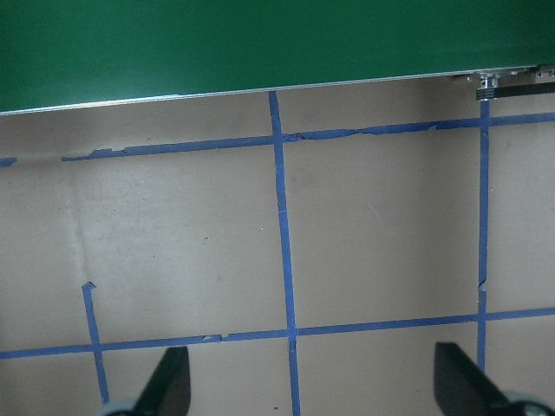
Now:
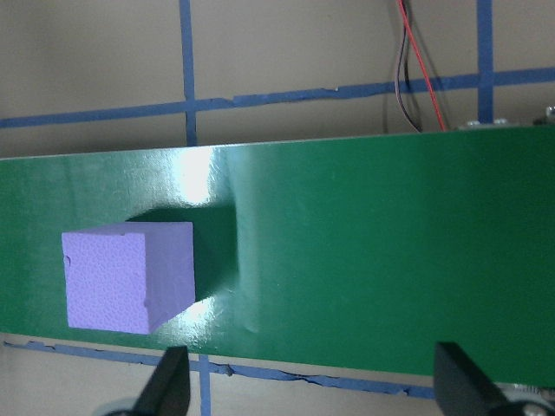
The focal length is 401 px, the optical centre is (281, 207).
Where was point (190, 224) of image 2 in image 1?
out of view
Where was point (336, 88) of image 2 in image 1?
out of view
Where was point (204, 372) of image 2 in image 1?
[276, 146]
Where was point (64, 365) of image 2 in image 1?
[136, 168]
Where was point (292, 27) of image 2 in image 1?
out of view
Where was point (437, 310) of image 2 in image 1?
[478, 28]
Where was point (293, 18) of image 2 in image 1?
out of view
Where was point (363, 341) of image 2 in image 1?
[432, 57]
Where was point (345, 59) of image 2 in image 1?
out of view
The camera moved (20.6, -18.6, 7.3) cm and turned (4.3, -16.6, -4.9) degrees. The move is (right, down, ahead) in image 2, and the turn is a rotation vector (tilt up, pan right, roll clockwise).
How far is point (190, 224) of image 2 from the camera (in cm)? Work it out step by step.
In image 1: out of view, so can't triangulate
Depth by eye ≈ 28.8 cm
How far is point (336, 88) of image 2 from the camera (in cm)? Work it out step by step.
In image 1: out of view, so can't triangulate
Depth by eye ≈ 32.2 cm
